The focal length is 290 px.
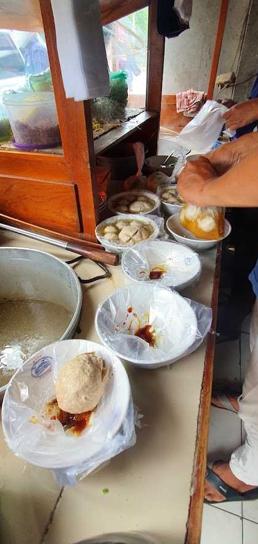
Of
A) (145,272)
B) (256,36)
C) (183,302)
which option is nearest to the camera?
(183,302)

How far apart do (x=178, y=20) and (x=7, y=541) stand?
1834mm

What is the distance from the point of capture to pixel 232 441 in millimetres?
1327

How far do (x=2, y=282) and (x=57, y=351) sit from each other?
1.96ft

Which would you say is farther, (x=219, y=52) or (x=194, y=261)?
(x=219, y=52)

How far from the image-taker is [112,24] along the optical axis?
1334mm

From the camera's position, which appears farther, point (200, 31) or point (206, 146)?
point (200, 31)

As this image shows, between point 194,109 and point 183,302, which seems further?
point 194,109

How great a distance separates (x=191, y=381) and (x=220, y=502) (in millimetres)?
838

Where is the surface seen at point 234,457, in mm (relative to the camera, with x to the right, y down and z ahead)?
(392, 690, 1080)

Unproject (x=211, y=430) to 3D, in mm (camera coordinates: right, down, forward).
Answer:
(390, 753, 1380)

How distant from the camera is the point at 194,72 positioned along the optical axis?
12.1 feet

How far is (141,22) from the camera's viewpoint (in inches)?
57.3

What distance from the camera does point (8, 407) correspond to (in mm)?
535

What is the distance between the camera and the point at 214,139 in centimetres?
163

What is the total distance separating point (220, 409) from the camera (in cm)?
144

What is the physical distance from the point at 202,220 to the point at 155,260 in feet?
0.71

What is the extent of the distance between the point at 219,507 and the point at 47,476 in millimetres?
974

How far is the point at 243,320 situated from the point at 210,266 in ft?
3.22

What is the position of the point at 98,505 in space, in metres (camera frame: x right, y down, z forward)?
(-0.05, 0.40, 0.49)

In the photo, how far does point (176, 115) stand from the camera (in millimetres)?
3855

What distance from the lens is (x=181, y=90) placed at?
152 inches

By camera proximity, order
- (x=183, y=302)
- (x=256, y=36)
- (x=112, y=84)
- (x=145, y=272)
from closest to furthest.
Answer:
(x=183, y=302)
(x=145, y=272)
(x=112, y=84)
(x=256, y=36)
